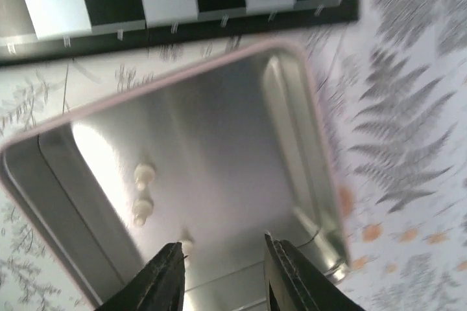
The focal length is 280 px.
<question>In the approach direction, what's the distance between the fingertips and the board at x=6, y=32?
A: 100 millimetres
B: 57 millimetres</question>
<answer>A</answer>
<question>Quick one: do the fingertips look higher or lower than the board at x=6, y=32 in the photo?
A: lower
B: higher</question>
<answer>A</answer>
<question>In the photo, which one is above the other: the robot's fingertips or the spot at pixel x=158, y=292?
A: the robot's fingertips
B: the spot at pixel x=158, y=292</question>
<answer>A</answer>
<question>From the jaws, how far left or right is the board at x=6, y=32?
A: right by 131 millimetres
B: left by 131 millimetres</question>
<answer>B</answer>
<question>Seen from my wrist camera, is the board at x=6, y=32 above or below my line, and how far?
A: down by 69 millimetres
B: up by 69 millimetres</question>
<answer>B</answer>
